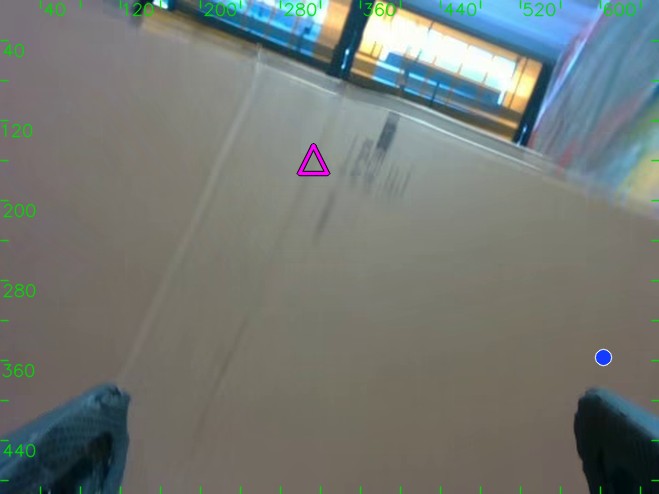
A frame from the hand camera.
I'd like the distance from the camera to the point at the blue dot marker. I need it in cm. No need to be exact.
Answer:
roughly 65 cm
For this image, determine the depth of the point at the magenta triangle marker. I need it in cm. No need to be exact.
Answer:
roughly 72 cm
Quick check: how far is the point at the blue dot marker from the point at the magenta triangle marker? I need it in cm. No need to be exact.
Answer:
roughly 55 cm
